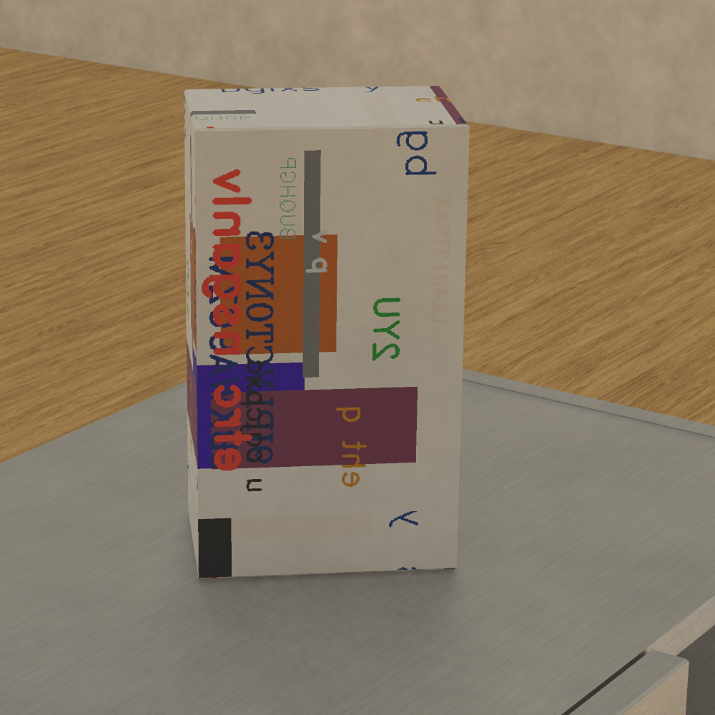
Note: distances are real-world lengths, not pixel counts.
What distance separates pixel (x=414, y=702) from pixel (x=177, y=221)?
2.92 metres
Which is more close to camera, pixel (x=174, y=337) or pixel (x=414, y=702)?
pixel (x=414, y=702)
From where this photo was taken, how far away is pixel (x=289, y=209)?
0.80 metres
